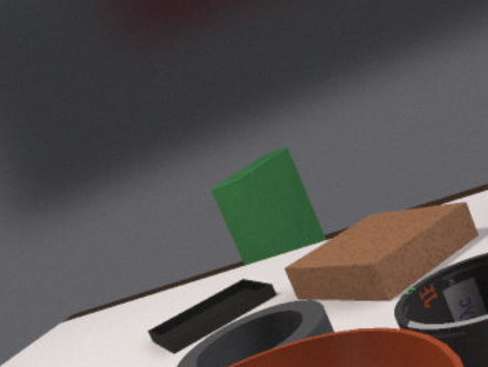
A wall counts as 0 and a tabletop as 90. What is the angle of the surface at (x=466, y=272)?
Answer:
1°.
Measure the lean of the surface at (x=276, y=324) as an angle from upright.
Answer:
0°.
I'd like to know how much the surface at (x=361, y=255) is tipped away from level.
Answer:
0°.
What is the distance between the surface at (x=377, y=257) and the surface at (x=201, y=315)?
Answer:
24.9 cm.
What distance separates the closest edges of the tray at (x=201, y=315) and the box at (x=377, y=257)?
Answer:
4.6 cm.
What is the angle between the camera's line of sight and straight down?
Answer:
84°.
